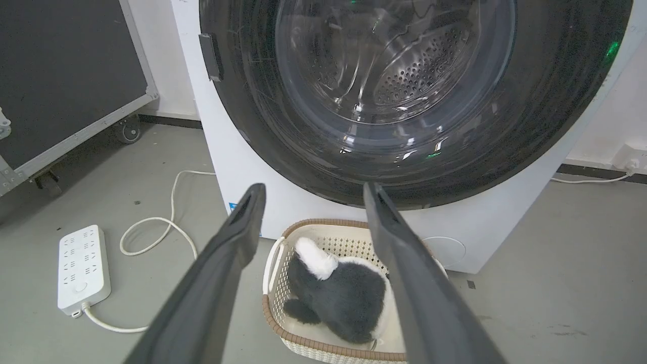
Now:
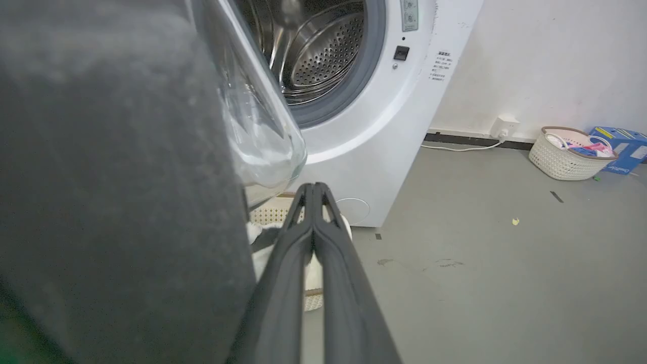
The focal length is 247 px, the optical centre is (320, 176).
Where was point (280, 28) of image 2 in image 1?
[365, 44]
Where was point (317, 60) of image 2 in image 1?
[403, 76]
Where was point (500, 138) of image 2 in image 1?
[628, 170]
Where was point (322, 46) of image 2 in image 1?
[408, 62]
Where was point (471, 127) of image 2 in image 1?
[587, 154]
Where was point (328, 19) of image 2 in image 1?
[420, 32]
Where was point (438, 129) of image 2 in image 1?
hidden
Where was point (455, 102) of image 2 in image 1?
hidden
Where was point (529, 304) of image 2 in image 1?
out of view
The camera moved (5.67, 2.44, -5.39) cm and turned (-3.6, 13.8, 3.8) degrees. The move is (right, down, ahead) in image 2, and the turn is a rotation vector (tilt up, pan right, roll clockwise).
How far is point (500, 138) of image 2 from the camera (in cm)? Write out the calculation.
Match in image 1: (628, 170)
Lens distortion: too large to triangulate
Depth ≈ 110.6 cm
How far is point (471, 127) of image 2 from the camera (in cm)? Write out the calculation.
Match in image 1: (587, 154)
Lens distortion: too large to triangulate
Depth ≈ 111.2 cm
